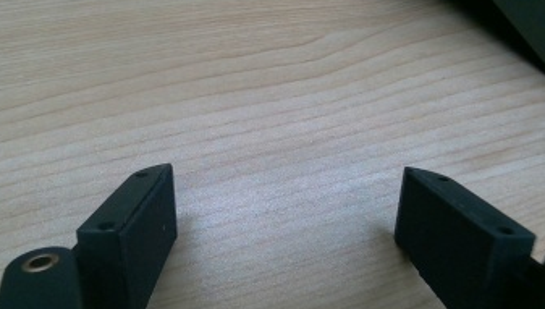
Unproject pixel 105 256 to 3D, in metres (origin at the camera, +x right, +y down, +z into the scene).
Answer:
(-0.030, 0.018, 0.061)

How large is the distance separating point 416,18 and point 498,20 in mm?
38

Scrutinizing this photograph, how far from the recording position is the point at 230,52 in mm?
148

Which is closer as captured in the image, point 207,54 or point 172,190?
point 172,190

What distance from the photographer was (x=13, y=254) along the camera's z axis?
100 mm

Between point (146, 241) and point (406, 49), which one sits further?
point (406, 49)

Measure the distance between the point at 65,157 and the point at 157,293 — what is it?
0.059 m

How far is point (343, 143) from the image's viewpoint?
128 mm

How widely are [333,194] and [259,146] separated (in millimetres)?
31

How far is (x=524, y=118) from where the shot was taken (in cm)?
13.8

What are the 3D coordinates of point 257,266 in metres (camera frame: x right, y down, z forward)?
(-0.004, 0.033, 0.104)

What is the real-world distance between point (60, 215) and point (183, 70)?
0.071 metres

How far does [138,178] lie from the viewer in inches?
3.22

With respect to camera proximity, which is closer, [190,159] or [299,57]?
[190,159]

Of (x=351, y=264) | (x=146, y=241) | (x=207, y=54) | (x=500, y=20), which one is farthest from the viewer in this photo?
(x=500, y=20)

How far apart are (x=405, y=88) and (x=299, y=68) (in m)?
0.042

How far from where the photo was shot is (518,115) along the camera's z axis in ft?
0.455

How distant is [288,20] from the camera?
0.160m

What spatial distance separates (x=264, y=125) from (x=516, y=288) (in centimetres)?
8.8

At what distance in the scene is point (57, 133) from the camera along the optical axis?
12.3cm

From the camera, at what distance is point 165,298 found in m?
0.097

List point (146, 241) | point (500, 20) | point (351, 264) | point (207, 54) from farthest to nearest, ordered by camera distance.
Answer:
point (500, 20)
point (207, 54)
point (351, 264)
point (146, 241)

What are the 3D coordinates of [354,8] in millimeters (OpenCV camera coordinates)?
(38, -67, 166)
